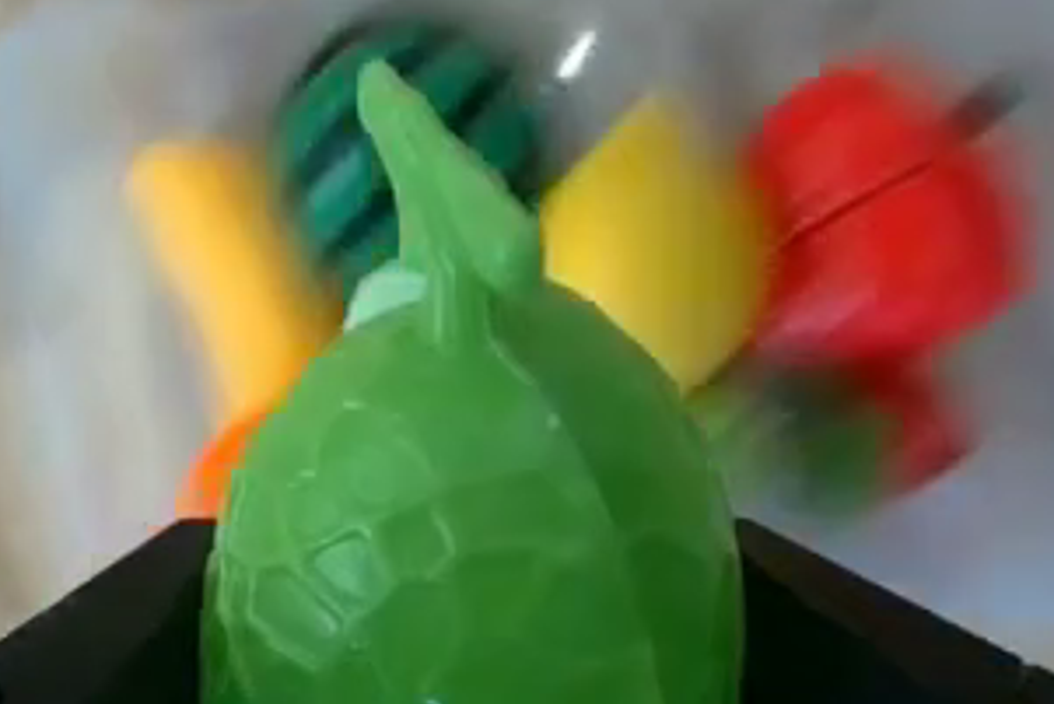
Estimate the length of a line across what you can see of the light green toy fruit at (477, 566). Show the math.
Actual size ≈ 4.1 cm
Edges: (234, 488), (740, 651)
Size in pixels = √((740 - 234)² + (651 - 488)²) = 532 px
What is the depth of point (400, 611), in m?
0.079
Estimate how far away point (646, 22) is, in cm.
26.3
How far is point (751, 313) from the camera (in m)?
0.216
